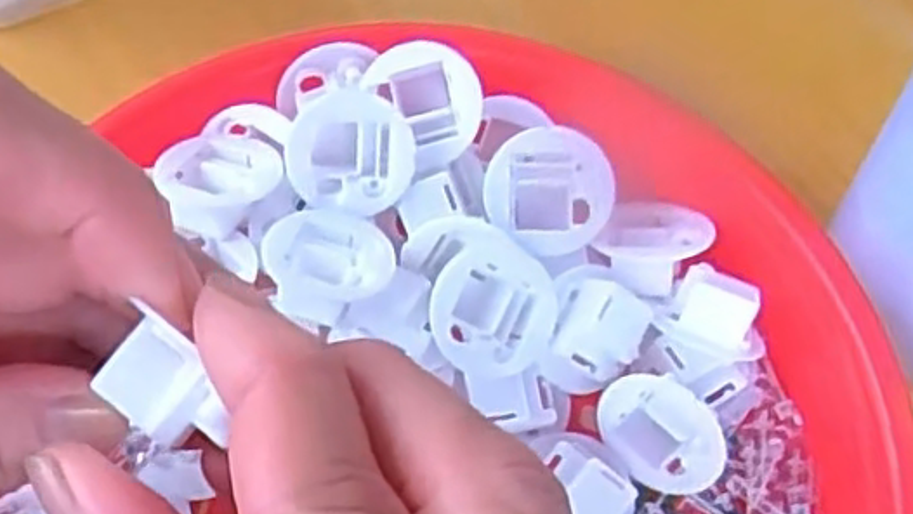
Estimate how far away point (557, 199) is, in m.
0.280
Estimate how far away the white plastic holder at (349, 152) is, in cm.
28.4
